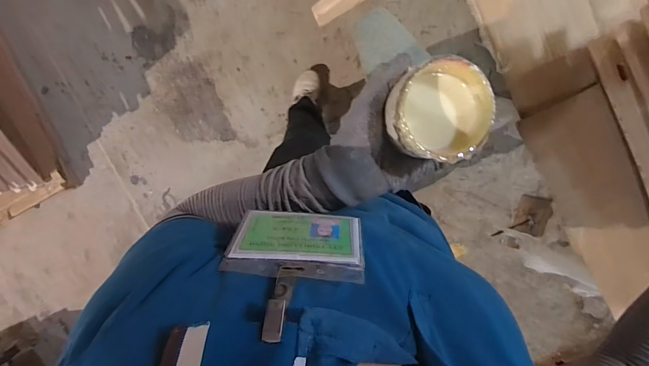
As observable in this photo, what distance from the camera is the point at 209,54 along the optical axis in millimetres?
1406

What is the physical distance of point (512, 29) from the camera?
2.035 ft

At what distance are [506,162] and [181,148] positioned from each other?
4.210ft

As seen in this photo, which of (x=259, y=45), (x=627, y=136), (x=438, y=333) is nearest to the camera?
(x=438, y=333)

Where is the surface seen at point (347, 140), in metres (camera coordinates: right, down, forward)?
(0.019, -0.036, 0.302)

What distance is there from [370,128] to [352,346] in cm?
17.0

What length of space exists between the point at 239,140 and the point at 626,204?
119.4 cm

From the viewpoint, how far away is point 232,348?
189 millimetres

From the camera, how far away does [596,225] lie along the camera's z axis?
25.62 inches

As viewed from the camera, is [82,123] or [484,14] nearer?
[484,14]

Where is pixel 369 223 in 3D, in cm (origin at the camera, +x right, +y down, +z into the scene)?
(3.9, 3.5, 30.7)

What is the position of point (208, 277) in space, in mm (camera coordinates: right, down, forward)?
(-78, 63, 237)

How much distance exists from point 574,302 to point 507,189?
0.530m

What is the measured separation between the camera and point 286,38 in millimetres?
1364

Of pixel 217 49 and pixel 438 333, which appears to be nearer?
pixel 438 333

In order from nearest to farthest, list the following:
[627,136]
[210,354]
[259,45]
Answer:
[210,354] < [627,136] < [259,45]

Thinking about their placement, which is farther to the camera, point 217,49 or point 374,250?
point 217,49

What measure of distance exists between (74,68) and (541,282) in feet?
6.920

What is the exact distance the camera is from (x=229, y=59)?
1.398 metres

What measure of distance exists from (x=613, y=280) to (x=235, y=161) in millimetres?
1202

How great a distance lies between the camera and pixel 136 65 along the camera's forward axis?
1449 millimetres

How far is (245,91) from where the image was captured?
1398mm

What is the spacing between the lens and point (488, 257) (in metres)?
1.431
